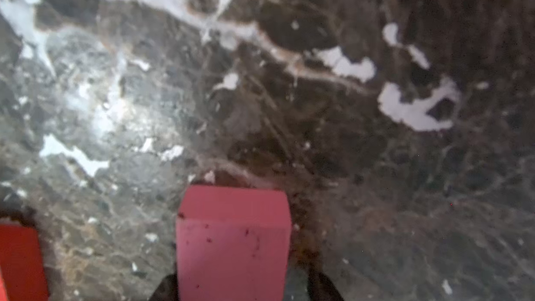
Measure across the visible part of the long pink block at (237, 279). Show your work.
Physical size ≈ 2.8 cm
Opposite edges: (178, 279), (284, 279)
Apparent size = 284 − 178 = 106 px
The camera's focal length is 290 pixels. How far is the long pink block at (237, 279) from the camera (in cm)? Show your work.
Depth = focal length × physical size / apparent size = 290 × 2.8 / 106 = 7.7 cm
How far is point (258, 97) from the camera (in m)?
0.076
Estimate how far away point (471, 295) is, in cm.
9.6
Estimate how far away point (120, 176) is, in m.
0.086
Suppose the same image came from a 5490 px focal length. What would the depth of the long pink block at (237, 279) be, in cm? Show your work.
Depth = focal length × physical size / apparent size = 5490 × 2.8 / 106 = 145.0 cm
